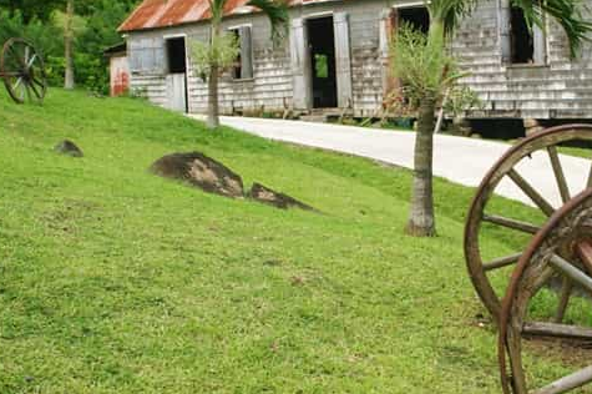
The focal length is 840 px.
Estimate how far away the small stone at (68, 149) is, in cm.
1043.0
